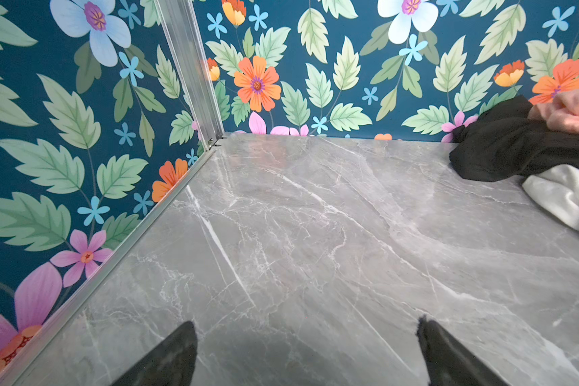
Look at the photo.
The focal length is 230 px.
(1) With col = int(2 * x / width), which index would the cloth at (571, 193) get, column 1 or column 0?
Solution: column 1
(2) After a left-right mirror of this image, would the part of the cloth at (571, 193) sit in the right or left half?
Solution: left
